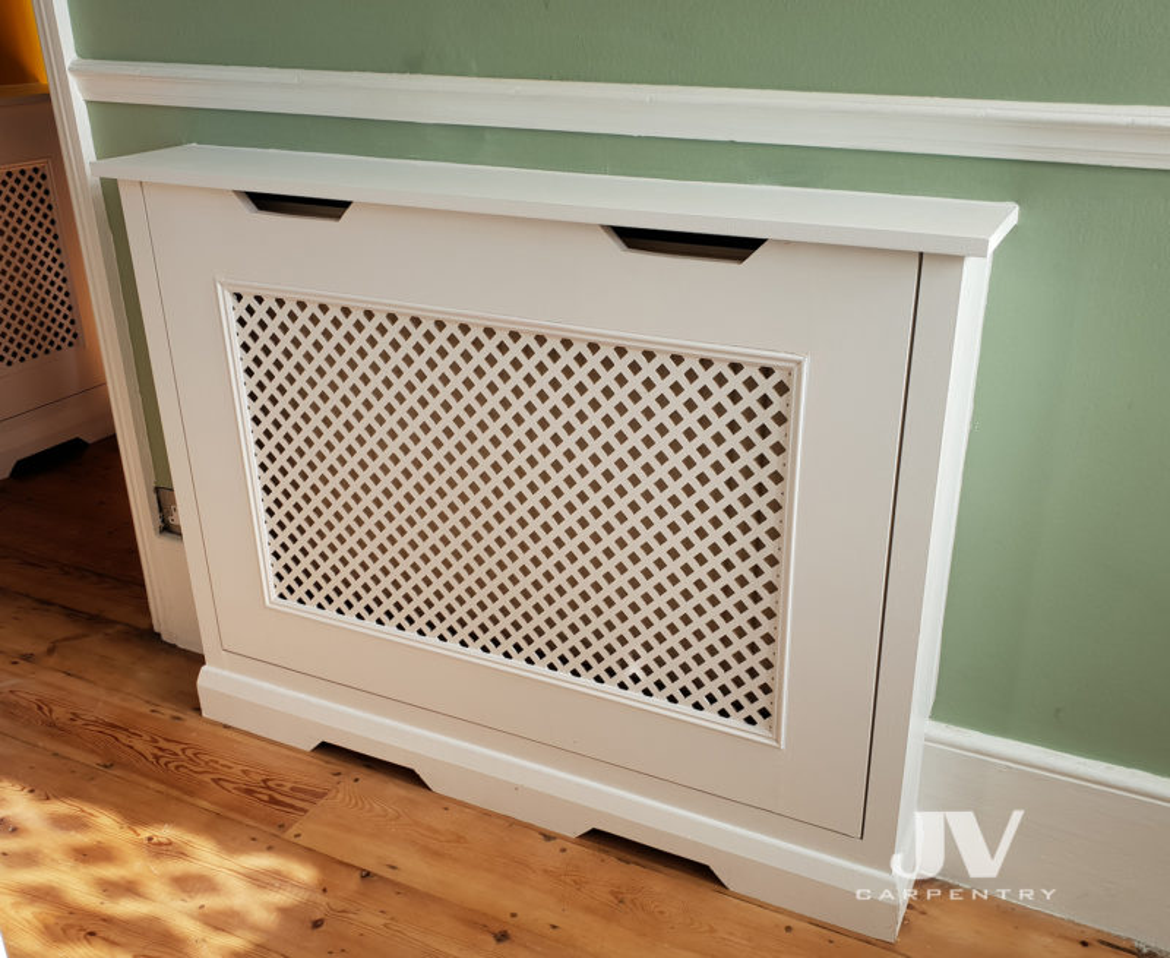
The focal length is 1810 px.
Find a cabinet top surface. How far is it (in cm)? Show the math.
Pixel: (590, 195)
Edge pixels: (92, 166), (1014, 224)
Span in pixels = sqrt((1014 - 92)^2 + (224 - 166)^2) = 924 px
True span ≈ 113.5 cm
Distance from the camera = focal length * true span / span in pixels = 1810 * 113.5 / 924 = 222.3 cm
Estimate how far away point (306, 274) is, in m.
2.436
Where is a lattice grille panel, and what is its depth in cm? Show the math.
Pixel: (528, 493)
Edge pixels: (243, 388), (778, 581)
Span in pixels = sqrt((778 - 243)^2 + (581 - 388)^2) = 569 px
True span ≈ 76.4 cm
Distance from the camera = focal length * true span / span in pixels = 1810 * 76.4 / 569 = 243.0 cm
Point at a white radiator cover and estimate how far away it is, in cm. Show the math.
Pixel: (574, 490)
Edge pixels: (142, 293), (932, 658)
Span in pixels = sqrt((932 - 142)^2 + (658 - 293)^2) = 870 px
True span ≈ 114.9 cm
Distance from the camera = focal length * true span / span in pixels = 1810 * 114.9 / 870 = 239.0 cm
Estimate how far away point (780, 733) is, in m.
2.343
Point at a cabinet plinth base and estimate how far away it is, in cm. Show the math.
Pixel: (568, 800)
Edge pixels: (199, 683), (901, 911)
Span in pixels = sqrt((901 - 199)^2 + (911 - 683)^2) = 738 px
True span ≈ 103.7 cm
Distance from the camera = focal length * true span / span in pixels = 1810 * 103.7 / 738 = 254.3 cm
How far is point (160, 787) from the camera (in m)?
2.653
